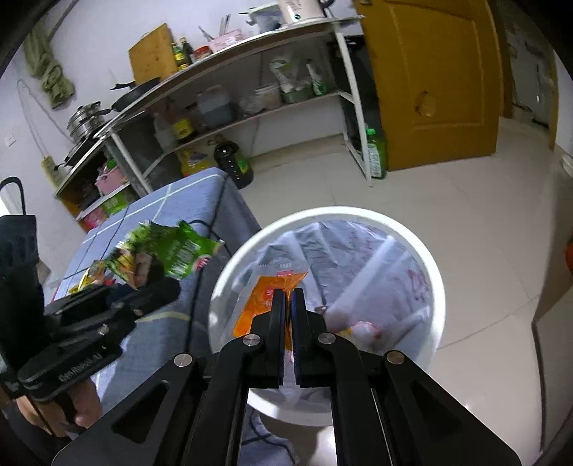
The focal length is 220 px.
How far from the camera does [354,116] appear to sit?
0.90 metres

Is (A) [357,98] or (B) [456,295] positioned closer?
(B) [456,295]

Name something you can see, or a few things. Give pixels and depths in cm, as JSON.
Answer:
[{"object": "orange sauce packet", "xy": [260, 299], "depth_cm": 13.4}, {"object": "green bag", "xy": [172, 251], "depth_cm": 13.6}]

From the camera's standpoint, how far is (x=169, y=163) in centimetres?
114.1

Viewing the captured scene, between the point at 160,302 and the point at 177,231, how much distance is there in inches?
2.00

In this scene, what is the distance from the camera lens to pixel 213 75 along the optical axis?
86.7 centimetres

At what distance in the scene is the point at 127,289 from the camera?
13.4cm

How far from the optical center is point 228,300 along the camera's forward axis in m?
0.24

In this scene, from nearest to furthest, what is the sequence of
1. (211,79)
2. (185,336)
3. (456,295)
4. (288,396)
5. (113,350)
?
(113,350)
(288,396)
(185,336)
(456,295)
(211,79)

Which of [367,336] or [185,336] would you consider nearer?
[185,336]

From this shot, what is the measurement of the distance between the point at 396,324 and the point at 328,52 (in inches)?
45.96

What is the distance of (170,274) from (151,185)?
3.383ft

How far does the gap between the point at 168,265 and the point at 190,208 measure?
25.1 cm

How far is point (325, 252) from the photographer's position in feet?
1.00

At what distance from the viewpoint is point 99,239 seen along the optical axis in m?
0.46

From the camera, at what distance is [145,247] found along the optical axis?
0.12m

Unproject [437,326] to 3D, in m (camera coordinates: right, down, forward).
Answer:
(0.127, 0.072, 0.143)

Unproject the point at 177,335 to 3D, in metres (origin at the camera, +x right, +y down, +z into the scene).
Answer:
(-0.112, 0.098, 0.194)
